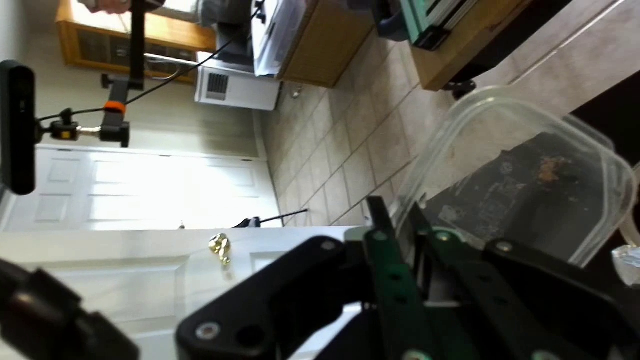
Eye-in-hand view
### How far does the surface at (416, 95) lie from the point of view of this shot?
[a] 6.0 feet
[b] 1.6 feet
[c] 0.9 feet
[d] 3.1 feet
[a] 6.0 feet

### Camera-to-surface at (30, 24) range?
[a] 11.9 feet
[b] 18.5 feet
[a] 11.9 feet

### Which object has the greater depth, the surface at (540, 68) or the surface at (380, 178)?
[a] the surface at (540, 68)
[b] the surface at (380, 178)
[b] the surface at (380, 178)

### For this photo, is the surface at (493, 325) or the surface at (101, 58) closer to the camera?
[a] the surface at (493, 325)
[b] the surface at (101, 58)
[a] the surface at (493, 325)

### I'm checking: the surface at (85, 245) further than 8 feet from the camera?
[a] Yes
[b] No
[b] No

